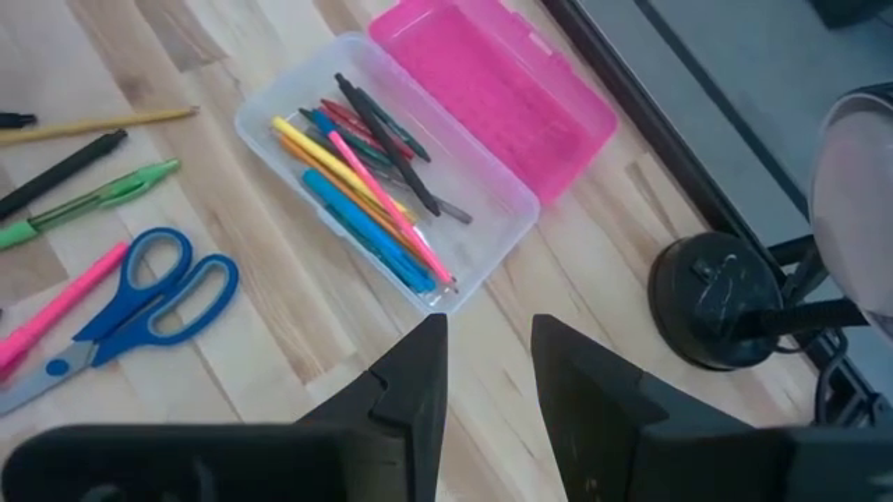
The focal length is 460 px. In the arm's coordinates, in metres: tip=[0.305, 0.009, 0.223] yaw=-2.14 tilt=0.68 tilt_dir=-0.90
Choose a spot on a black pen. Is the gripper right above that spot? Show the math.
Black pen: pixel (360, 105)
Going straight down, the gripper lands at: (378, 364)
Offset right in the image ≈ -0.026 m
Offset up in the image ≈ 0.205 m
Image right, in the arm's axes = (cos(yaw), sin(yaw)) = (cos(-2.14), sin(-2.14)) = (-0.539, -0.842)
Image up, in the arm's axes = (-sin(yaw), cos(yaw)) = (0.842, -0.539)
Move = offset right × image right + offset up × image up = -0.026 × (-0.539, -0.842) + 0.205 × (0.842, -0.539) = (0.187, -0.089) m
Goal = tip + move = (0.305, 0.009) + (0.187, -0.089) = (0.492, -0.080) m
Length of the move = √(0.187² + (-0.089)²) = 0.207 m
Lined up (within 0.02 m)? 0.207 ≥ 0.02, so no
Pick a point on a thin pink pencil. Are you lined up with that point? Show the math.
Thin pink pencil: pixel (25, 335)
Going straight down, the gripper lands at: (378, 364)
Offset right in the image ≈ -0.218 m
Offset up in the image ≈ 0.015 m
Image right, in the arm's axes = (cos(yaw), sin(yaw)) = (cos(-2.14), sin(-2.14)) = (-0.539, -0.842)
Image up, in the arm's axes = (-sin(yaw), cos(yaw)) = (0.842, -0.539)
Move = offset right × image right + offset up × image up = -0.218 × (-0.539, -0.842) + 0.015 × (0.842, -0.539) = (0.130, 0.175) m
Goal = tip + move = (0.305, 0.009) + (0.130, 0.175) = (0.435, 0.184) m
Length of the move = √(0.130² + 0.175²) = 0.218 m
Lined up (within 0.02 m)? 0.218 ≥ 0.02, so no
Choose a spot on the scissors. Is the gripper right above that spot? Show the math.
Scissors: pixel (119, 329)
Going straight down, the gripper lands at: (378, 364)
Offset right in the image ≈ -0.169 m
Offset up in the image ≈ 0.020 m
Image right, in the arm's axes = (cos(yaw), sin(yaw)) = (cos(-2.14), sin(-2.14)) = (-0.539, -0.842)
Image up, in the arm's axes = (-sin(yaw), cos(yaw)) = (0.842, -0.539)
Move = offset right × image right + offset up × image up = -0.169 × (-0.539, -0.842) + 0.020 × (0.842, -0.539) = (0.108, 0.132) m
Goal = tip + move = (0.305, 0.009) + (0.108, 0.132) = (0.413, 0.141) m
Length of the move = √(0.108² + 0.132²) = 0.171 m
Lined up (within 0.02 m)? 0.171 ≥ 0.02, so no
